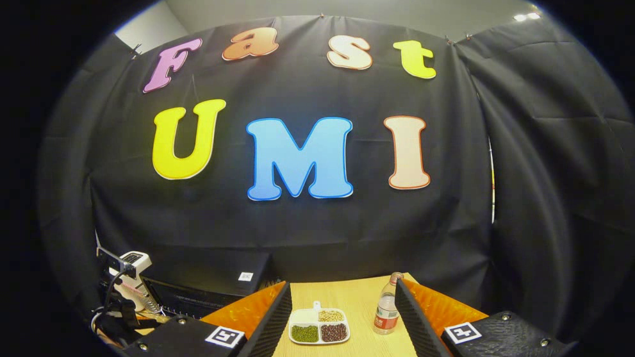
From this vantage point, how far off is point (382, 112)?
66.2 cm

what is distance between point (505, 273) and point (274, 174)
101.9 cm

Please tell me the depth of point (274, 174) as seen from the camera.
62.9 cm

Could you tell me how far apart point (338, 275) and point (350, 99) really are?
69.9 cm

